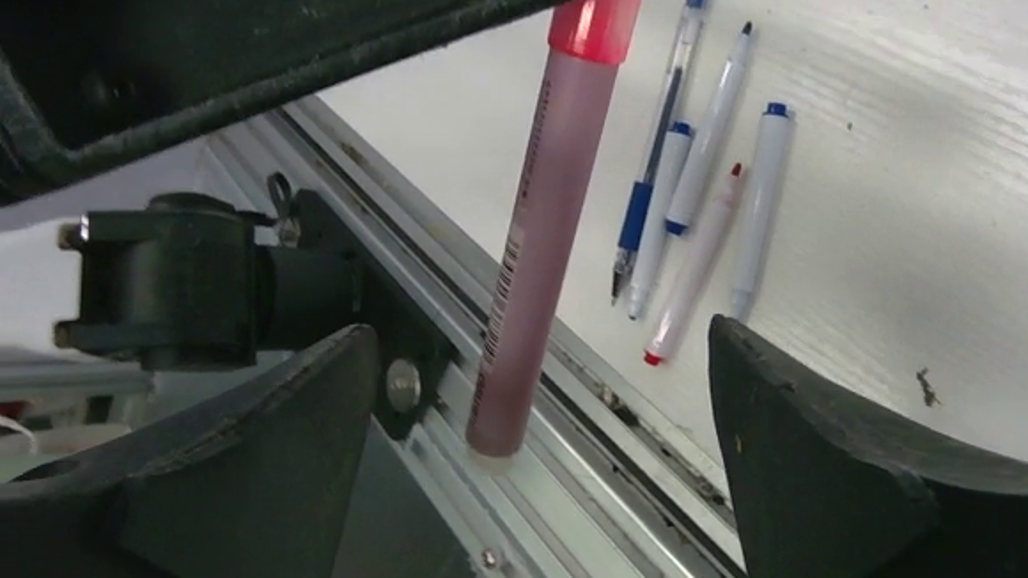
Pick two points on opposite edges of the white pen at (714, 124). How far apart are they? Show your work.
Real size ~ 8.6 cm
Opposite edges: (674, 233), (751, 27)
Size in the image = sqrt((751 - 674)**2 + (233 - 27)**2) = 220 px
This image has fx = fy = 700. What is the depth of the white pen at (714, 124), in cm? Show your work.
Distance from the camera = focal length * real size / size in the image = 700 * 8.6 / 220 = 27.4 cm
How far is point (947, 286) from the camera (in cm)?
22.1
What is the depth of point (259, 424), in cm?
9.2
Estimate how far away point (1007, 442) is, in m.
0.206
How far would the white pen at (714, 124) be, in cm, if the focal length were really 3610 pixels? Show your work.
Distance from the camera = focal length * real size / size in the image = 3610 * 8.6 / 220 = 141.1 cm
